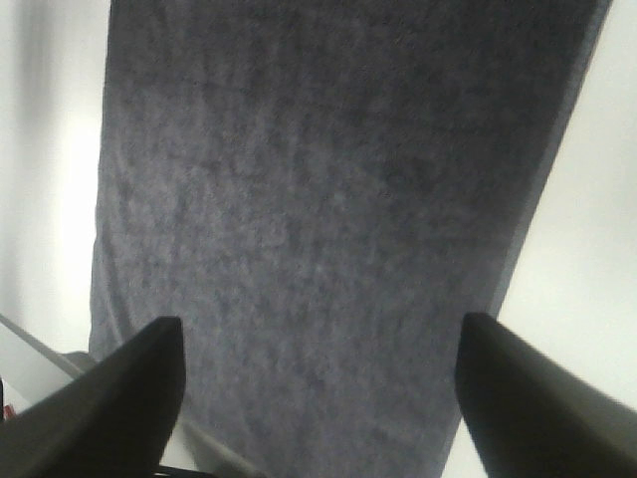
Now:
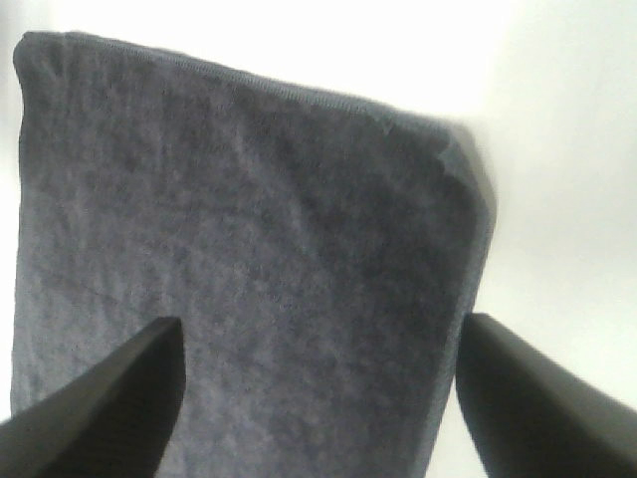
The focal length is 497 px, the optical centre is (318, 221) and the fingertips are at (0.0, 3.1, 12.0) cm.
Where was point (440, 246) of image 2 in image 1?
out of view
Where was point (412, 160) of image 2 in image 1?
out of view
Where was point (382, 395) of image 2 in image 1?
[508, 112]
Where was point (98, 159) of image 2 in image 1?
out of view
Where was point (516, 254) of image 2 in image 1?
out of view
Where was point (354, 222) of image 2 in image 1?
out of view
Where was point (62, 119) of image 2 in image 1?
out of view
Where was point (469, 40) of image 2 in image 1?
out of view
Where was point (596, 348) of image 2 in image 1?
out of view
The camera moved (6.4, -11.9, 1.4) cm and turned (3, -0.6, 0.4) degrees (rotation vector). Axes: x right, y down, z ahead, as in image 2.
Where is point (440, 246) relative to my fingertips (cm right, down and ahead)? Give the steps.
In image 1: out of view, so can't triangulate
Depth ≈ 21.5 cm
Right of the camera = (x − centre x) × depth / focal length = (440 − 318) × 21.5 / 497 = 5.3 cm
Down from the camera = (y − centre y) × depth / focal length = (246 − 221) × 21.5 / 497 = 1.1 cm
Offset = (right, down, depth) − fingertips = (5.3, 1.1, 21.5) − (0.0, 3.1, 12.0) = (5.3, -2.0, 9.5) cm
Between the fingers? no
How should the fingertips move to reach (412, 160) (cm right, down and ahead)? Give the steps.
In image 1: out of view, so can't triangulate
Depth ≈ 21.4 cm
Right of the camera = (x − centre x) × depth / focal length = (412 − 318) × 21.4 / 497 = 4.0 cm
Down from the camera = (y − centre y) × depth / focal length = (160 − 221) × 21.4 / 497 = -2.6 cm
Offset = (right, down, depth) − fingertips = (4.0, -2.6, 21.4) − (0.0, 3.1, 12.0) = (4.0, -5.7, 9.4) cm
Between the fingers? no
